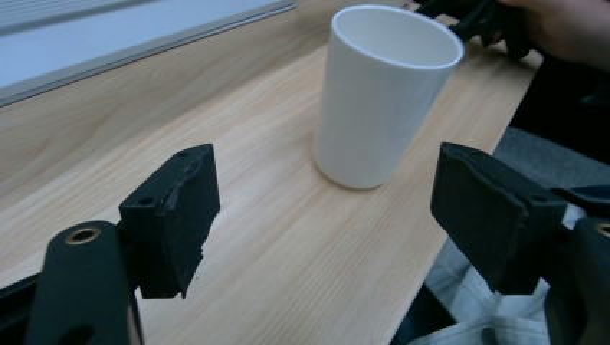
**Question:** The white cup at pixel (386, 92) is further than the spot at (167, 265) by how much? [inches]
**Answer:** The white cup at pixel (386, 92) sits 3.4 inches further back.

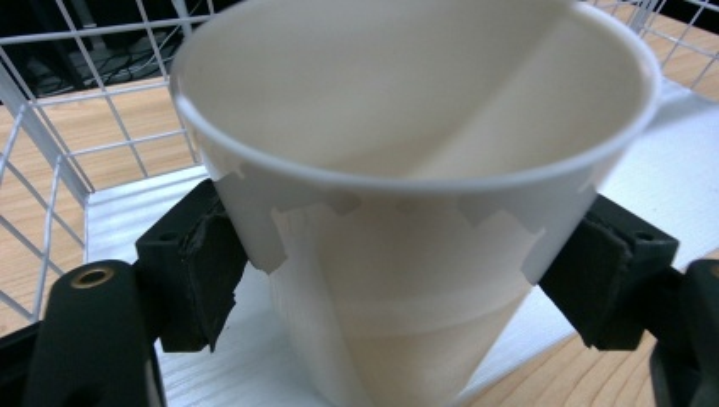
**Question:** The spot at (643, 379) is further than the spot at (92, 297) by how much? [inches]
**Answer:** The spot at (643, 379) sits 3.1 inches further back.

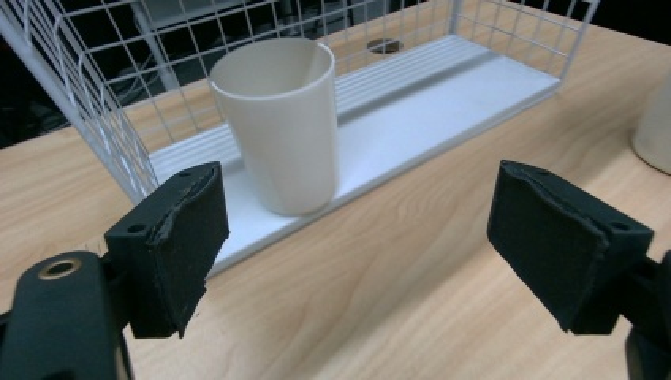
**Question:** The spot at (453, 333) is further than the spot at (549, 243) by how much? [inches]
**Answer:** The spot at (453, 333) sits 5.0 inches further back.

